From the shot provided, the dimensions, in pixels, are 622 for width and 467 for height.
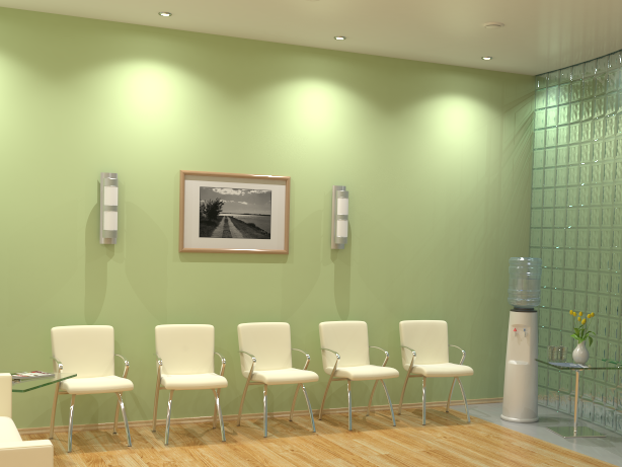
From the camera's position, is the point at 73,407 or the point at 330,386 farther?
the point at 330,386

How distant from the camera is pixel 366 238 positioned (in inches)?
332

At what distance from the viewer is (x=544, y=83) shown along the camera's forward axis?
29.6 feet

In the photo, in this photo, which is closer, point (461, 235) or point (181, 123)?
point (181, 123)

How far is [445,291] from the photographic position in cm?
878

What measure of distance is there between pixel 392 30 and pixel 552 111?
2.27 meters

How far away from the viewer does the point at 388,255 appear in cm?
853

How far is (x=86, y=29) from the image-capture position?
746 centimetres

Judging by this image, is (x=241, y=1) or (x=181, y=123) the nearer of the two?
(x=241, y=1)

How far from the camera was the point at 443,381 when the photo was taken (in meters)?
8.77

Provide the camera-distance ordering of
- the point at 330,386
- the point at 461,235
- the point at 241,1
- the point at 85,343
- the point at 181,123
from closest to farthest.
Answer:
the point at 241,1
the point at 85,343
the point at 181,123
the point at 330,386
the point at 461,235

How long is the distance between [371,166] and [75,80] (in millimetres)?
2722

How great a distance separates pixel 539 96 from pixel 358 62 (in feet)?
6.60

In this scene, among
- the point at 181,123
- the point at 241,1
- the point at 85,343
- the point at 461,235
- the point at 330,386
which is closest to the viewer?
the point at 241,1

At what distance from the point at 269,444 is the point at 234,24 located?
340 centimetres

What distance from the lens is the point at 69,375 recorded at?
21.2 ft

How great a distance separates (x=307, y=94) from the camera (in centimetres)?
820

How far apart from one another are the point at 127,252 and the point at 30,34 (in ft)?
6.09

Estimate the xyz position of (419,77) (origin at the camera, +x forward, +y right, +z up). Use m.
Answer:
(8.65, 1.05, 1.49)

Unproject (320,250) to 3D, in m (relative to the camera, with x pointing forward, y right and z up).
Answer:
(8.26, 0.09, -0.16)

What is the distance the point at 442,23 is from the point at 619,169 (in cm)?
208

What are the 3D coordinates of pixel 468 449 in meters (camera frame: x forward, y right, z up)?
(6.95, 1.24, -1.70)

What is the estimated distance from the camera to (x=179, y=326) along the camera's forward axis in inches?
298
